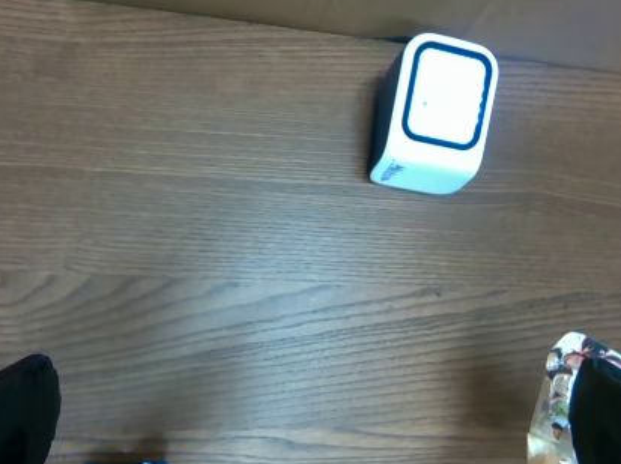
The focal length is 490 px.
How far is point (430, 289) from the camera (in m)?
0.46
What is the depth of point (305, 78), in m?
0.48
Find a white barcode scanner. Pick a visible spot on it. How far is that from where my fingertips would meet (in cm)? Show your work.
Where the fingertips would meet: pixel (304, 384), depth ~ 9.5 cm
White barcode scanner: pixel (435, 102), depth ~ 41.7 cm
Forward = object depth - fingertip depth = 41.7 - 9.5 = 32.2 cm
Right of the fingertips ~ 10.9 cm
Down from the fingertips ~ -12.6 cm
Distance = sqrt(forward**2 + right**2 + down**2) = sqrt(32.2**2 + 10.9**2 + (-12.6)**2) = 36.3 cm
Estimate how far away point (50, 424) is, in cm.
8.8
